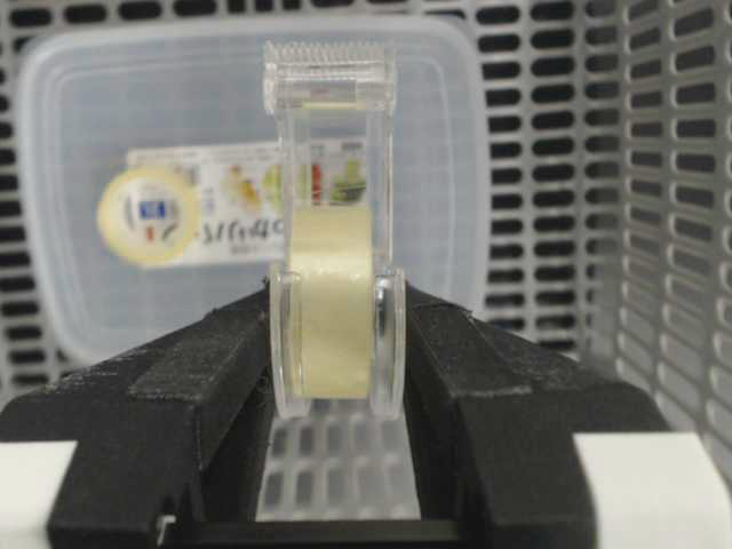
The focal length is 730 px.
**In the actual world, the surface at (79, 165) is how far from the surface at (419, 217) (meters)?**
0.156 meters.

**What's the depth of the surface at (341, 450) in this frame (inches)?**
15.3 inches.

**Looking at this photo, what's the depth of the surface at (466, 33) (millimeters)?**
321 millimeters.

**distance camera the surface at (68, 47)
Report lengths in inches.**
12.5 inches.

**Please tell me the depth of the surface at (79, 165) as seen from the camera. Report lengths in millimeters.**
328 millimeters.

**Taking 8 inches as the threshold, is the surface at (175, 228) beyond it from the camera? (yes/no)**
Yes.

